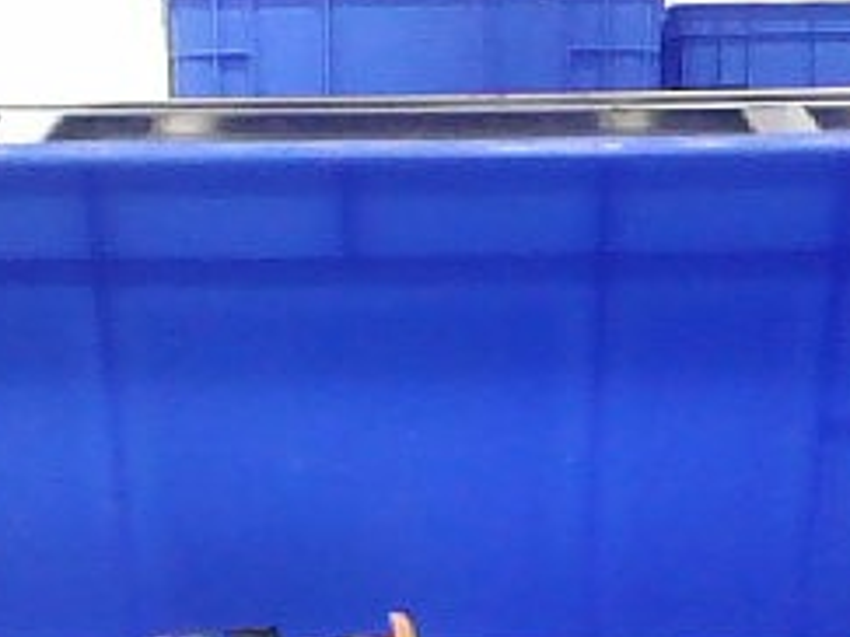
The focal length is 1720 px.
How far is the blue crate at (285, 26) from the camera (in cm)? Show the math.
Actual size ≈ 42.4 cm
Edges: (170, 27), (660, 19)
Apparent size = √((660 - 170)² + (27 - 19)²) = 490 px
Depth = focal length × actual size / apparent size = 1720 × 42.4 / 490 = 148.8 cm
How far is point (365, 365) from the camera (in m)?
0.49
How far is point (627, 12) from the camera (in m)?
1.49
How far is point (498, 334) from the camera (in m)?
0.48
